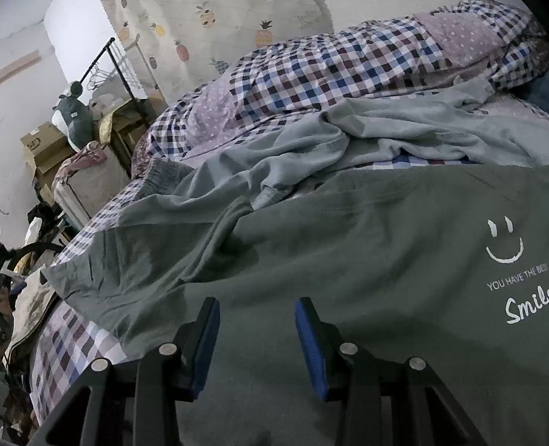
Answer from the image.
Q: Let me check the distance from the surface at (146, 250) to the surface at (323, 42). (Unit: metres) Format: JSON
A: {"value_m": 0.768}
Q: Distance of the surface at (207, 270) from the lens in metres? Format: JSON
A: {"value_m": 0.210}
Q: The surface at (93, 79) to the surface at (207, 270), how far in metres? Format: JSON
A: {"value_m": 1.807}
Q: When you look at this picture and think about how far things are from the camera, which would you say is nearer, the surface at (69, 189) or the surface at (323, 42)? Format: JSON
A: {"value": "surface at (323, 42)"}
Q: As seen in the photo, which lies farther from the camera: the surface at (318, 114) or the surface at (93, 79)? Format: JSON
A: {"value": "surface at (93, 79)"}
Q: Which is nearer to us in this shot, the surface at (429, 282) or the surface at (146, 250)? Format: JSON
A: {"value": "surface at (429, 282)"}
